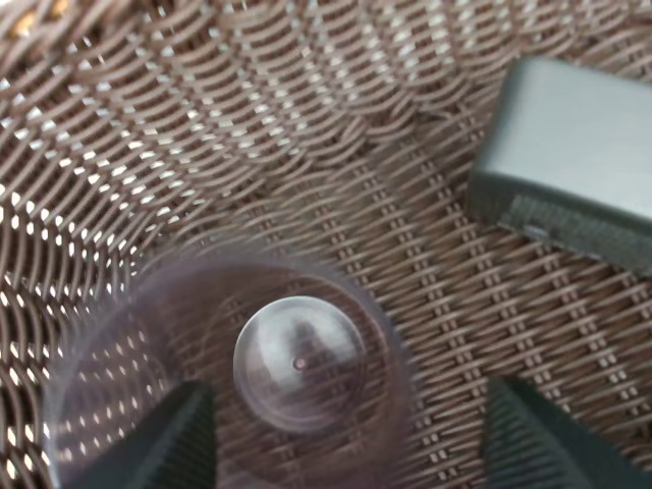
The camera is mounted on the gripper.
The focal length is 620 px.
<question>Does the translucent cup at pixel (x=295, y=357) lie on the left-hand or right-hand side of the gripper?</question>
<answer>left</answer>
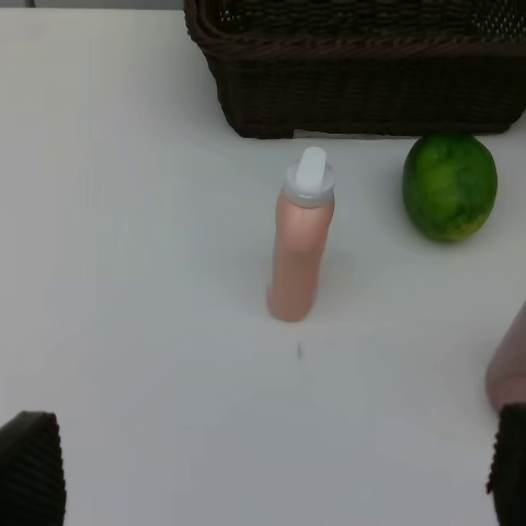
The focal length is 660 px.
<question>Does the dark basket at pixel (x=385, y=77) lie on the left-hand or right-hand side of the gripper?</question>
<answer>right</answer>
